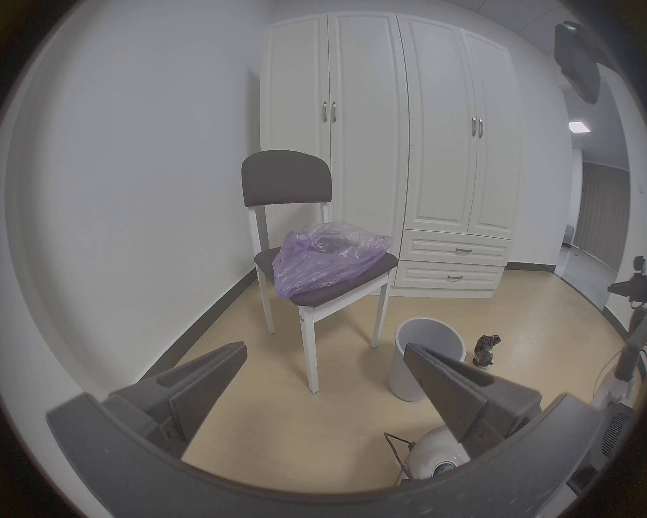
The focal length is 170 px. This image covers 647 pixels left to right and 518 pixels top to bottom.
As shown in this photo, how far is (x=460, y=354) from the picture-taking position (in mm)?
393

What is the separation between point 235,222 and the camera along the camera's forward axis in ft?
3.386

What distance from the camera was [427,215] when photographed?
844 millimetres

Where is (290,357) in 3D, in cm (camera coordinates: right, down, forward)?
(-13.9, 41.7, 68.2)

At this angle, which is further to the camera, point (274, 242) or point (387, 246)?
point (274, 242)

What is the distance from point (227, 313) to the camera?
3.068ft

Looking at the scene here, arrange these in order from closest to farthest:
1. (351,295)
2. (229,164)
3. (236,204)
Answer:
(351,295) < (229,164) < (236,204)

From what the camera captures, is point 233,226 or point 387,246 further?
point 233,226

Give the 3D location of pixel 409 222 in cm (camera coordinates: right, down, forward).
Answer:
(46.9, -20.3, 87.7)

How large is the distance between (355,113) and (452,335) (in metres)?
1.047

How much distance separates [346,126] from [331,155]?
170 mm

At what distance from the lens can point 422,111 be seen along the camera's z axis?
0.631 metres

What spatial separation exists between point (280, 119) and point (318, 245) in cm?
76.4

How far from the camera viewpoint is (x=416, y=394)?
0.437m

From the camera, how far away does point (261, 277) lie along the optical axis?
68.5 centimetres

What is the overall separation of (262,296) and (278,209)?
1.695ft

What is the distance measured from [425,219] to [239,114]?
1.316 m

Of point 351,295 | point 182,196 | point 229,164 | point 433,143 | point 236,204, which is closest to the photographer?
point 351,295

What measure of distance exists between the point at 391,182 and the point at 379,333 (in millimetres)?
726

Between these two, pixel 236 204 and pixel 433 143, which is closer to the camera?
pixel 433 143

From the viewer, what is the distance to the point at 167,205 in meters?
0.554

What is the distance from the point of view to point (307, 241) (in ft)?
1.855

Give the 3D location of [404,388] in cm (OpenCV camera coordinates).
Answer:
(26.5, 41.9, 45.6)
